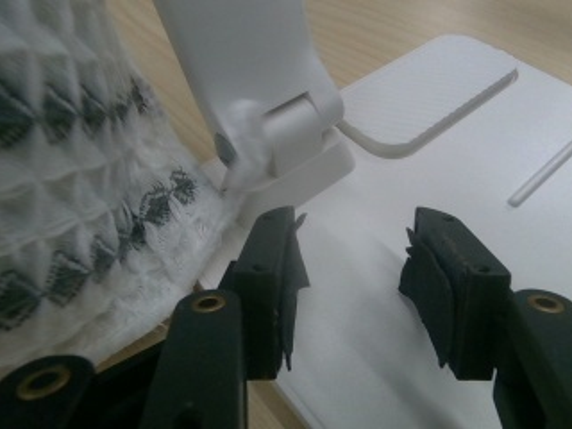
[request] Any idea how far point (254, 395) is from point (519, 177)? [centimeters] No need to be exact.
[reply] roughly 11 cm
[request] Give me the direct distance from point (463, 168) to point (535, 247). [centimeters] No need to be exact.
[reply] roughly 4 cm
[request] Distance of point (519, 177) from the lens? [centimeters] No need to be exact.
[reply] roughly 13 cm
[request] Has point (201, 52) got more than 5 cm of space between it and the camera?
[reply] yes
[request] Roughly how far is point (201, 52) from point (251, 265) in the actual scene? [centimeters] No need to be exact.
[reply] roughly 6 cm
